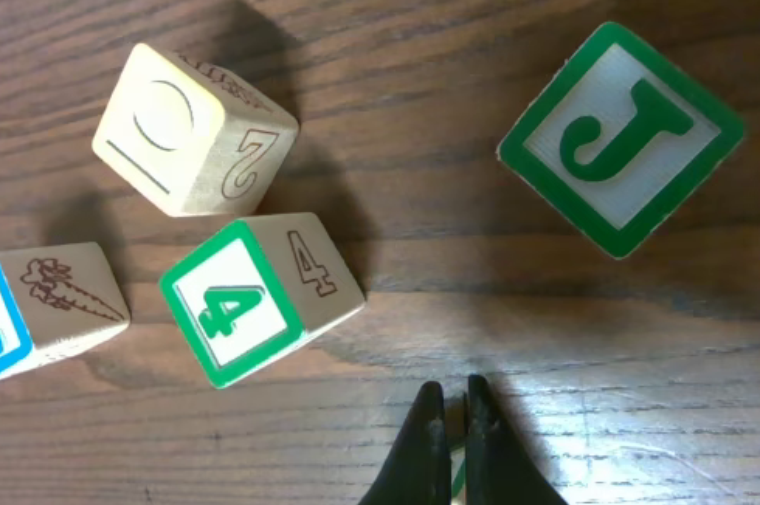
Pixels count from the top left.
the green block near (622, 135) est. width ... 3.0 cm
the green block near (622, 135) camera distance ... 8.5 cm
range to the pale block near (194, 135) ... 11.2 cm
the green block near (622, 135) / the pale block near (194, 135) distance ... 9.0 cm
